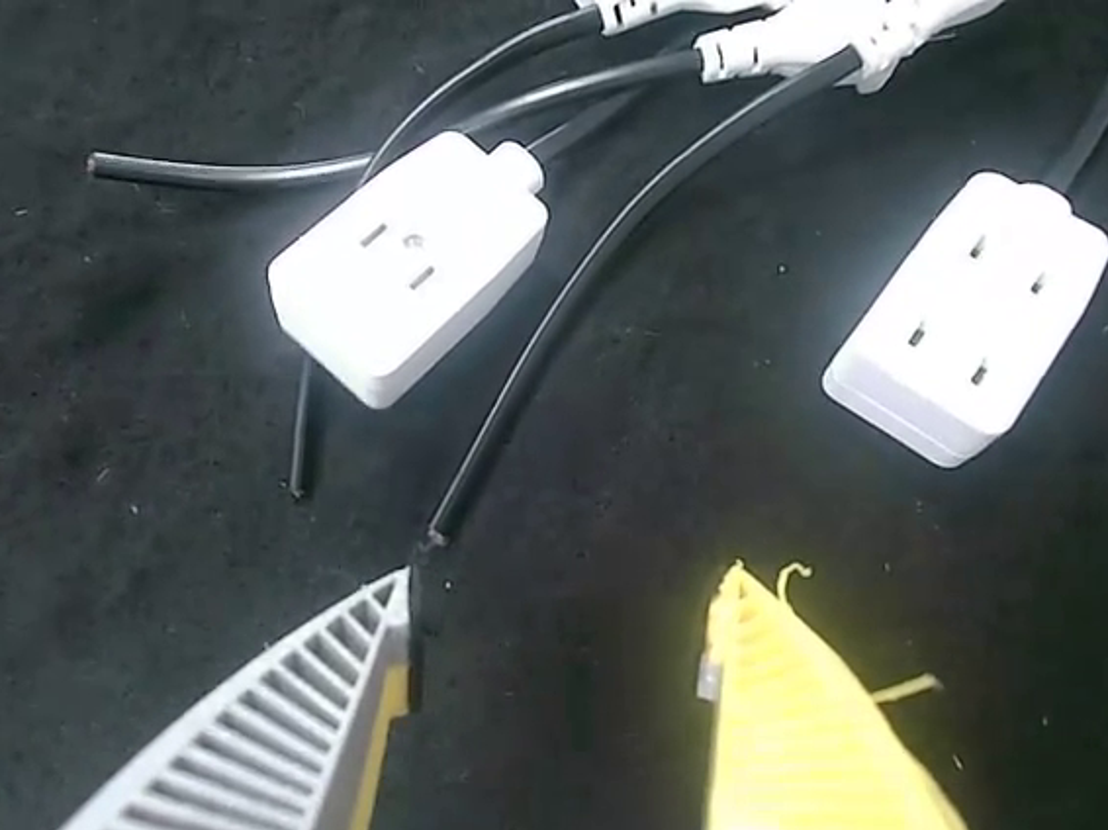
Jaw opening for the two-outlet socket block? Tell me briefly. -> Maybe 3 centimeters.
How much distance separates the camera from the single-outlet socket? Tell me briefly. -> 16 centimeters or so.
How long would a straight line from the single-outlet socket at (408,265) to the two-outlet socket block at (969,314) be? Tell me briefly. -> The distance is about 10 centimeters.
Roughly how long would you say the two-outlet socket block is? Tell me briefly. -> 5 centimeters or so.
